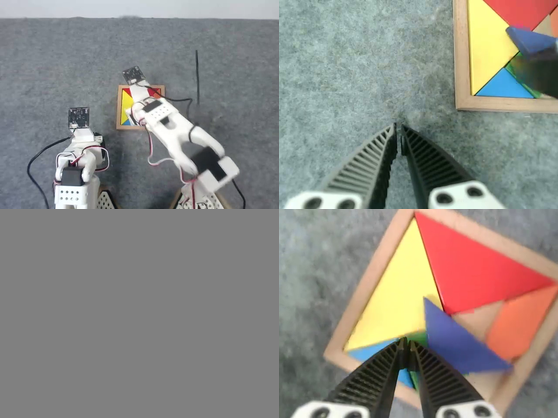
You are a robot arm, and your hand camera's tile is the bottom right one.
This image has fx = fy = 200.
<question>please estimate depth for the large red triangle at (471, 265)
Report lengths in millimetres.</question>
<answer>121 mm</answer>
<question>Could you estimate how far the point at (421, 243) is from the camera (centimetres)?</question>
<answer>12.3 cm</answer>
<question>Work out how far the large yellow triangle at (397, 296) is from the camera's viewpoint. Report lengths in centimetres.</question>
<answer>12.6 cm</answer>
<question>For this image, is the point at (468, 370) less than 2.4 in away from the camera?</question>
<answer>no</answer>
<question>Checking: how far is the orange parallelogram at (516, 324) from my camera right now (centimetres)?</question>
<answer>12.1 cm</answer>
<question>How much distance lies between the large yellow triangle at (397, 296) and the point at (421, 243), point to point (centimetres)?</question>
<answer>3.6 cm</answer>
